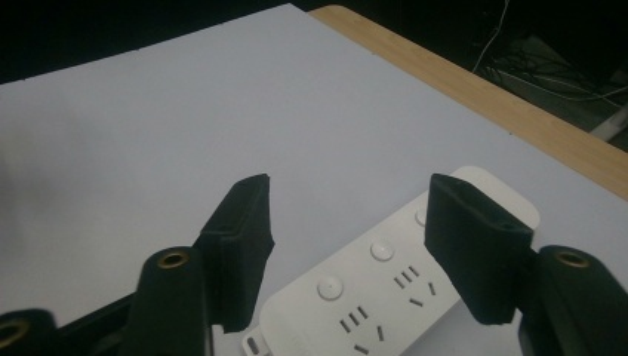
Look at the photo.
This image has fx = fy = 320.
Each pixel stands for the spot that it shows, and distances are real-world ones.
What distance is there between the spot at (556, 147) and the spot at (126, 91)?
I'd say 47.7 centimeters.

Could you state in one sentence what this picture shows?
The picture shows the dark jaws of a gripper above a pale tabletop on which a white power strip is lying.

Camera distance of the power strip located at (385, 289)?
It's roughly 19.1 centimeters from the lens.

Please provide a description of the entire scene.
A white power strip with several round buttons and slotted sockets lies on a pale surface that covers most of a table, leaving a light wooden edge exposed. The two dark jaws of a gripper extend into the foreground on either side. Beyond the table, the background is dark, with some cables visible at the upper right.

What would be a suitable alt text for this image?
A gripper's view of a white power strip on a pale-covered table.

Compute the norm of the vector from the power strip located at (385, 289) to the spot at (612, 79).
My estimate is 196.2 centimeters.

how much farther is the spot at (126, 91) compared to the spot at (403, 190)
That's about 8.4 centimeters.

